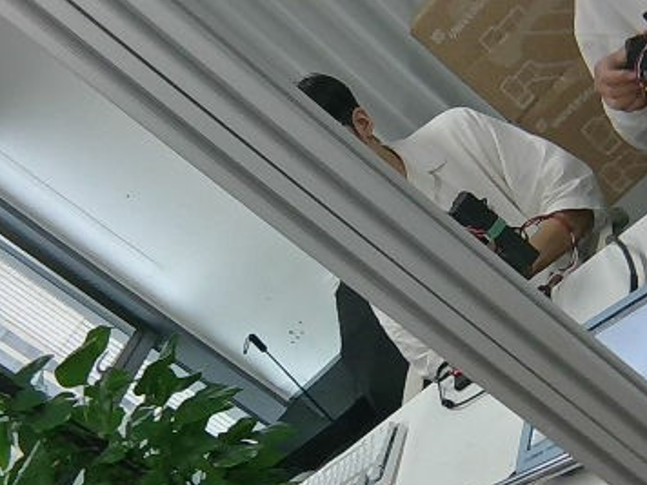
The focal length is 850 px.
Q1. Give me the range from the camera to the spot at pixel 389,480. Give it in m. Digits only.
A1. 1.25

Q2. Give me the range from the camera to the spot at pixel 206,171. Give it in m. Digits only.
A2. 0.45

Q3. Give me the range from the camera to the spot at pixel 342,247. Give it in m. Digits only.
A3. 0.46

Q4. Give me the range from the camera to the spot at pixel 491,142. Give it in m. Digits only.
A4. 1.60

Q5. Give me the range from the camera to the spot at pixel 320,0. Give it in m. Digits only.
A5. 3.32

